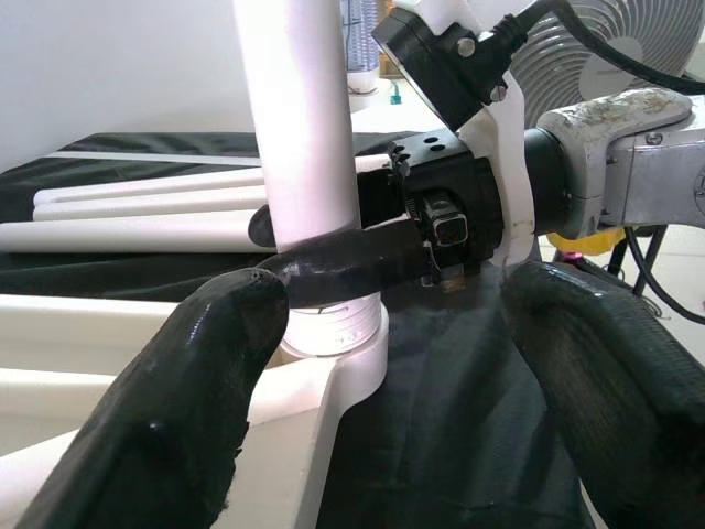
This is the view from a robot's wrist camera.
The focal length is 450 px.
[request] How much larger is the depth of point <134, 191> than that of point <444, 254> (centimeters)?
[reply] 24.4 cm
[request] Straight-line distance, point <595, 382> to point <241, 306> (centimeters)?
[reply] 6.0 cm
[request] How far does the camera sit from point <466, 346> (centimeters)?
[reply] 25.4 cm
